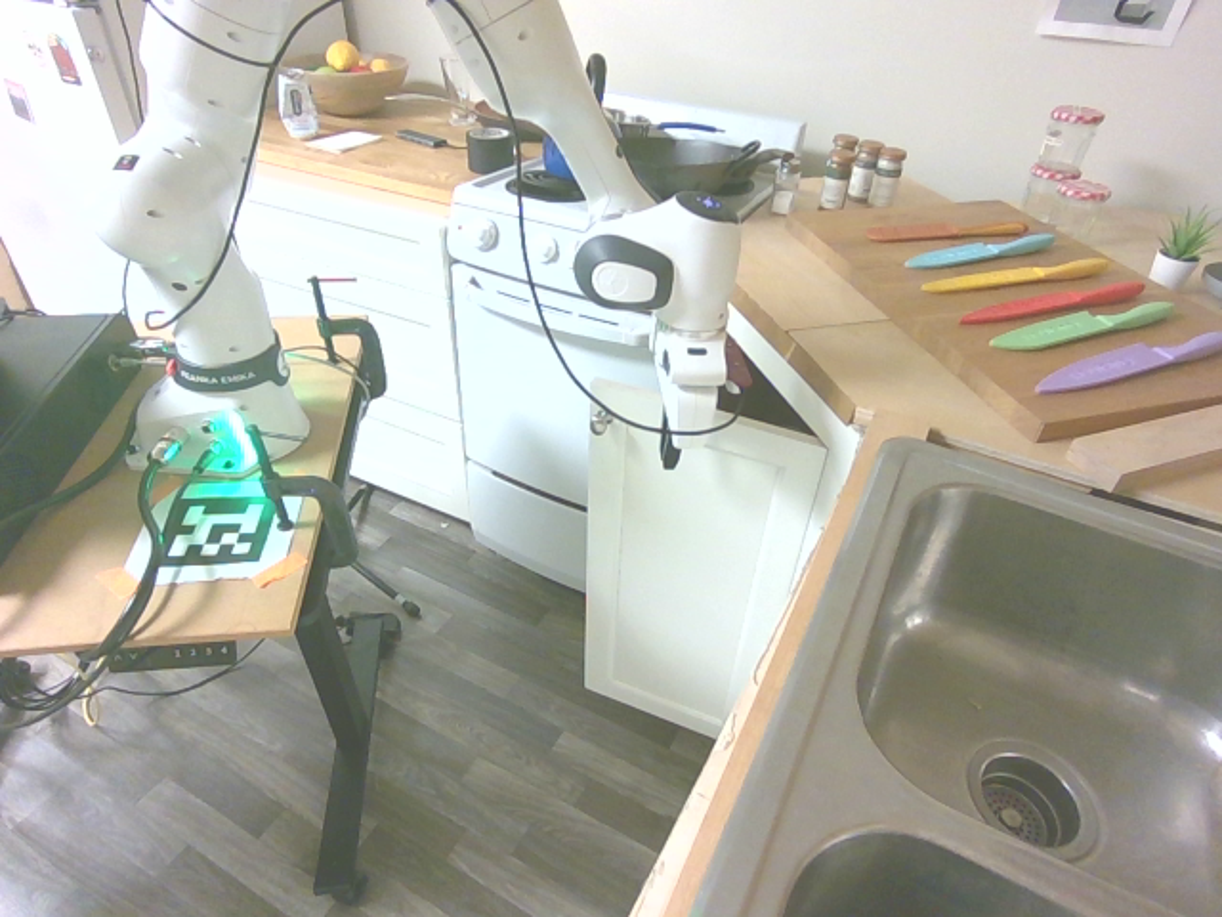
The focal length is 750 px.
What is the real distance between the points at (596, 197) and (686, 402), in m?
0.263
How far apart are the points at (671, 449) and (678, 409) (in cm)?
13.8
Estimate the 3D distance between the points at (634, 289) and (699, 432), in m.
0.175
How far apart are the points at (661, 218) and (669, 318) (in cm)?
10.8
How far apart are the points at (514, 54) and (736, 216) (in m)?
0.265
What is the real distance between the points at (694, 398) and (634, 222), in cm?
19.6
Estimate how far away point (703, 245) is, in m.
0.770
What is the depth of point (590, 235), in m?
0.790
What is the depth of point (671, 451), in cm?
96.1
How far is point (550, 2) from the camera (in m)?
0.671
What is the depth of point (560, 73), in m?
0.698
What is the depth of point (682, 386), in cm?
82.5
